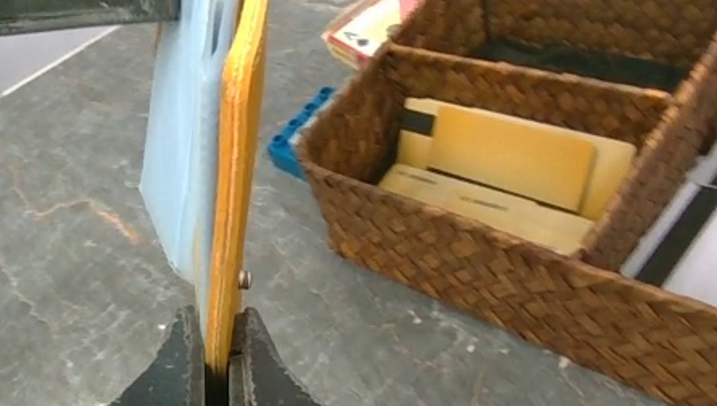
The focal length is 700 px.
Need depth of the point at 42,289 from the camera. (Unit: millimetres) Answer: 453
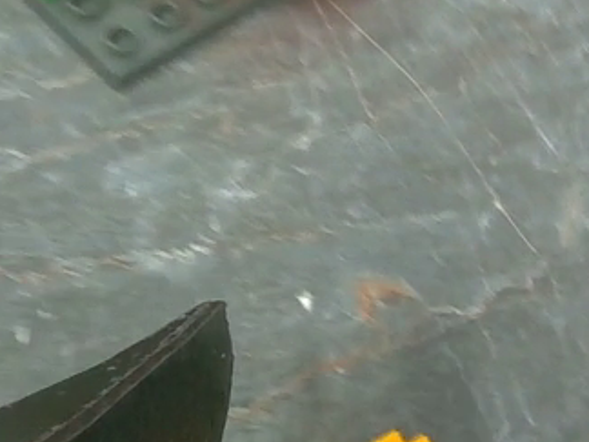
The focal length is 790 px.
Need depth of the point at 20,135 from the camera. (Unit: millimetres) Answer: 236
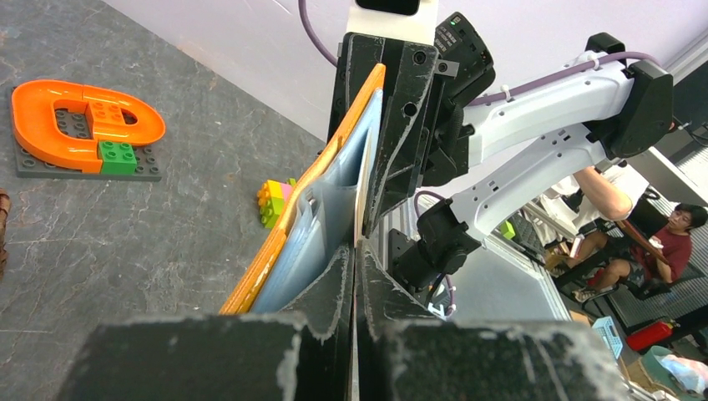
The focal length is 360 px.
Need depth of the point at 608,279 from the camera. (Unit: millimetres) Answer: 3141
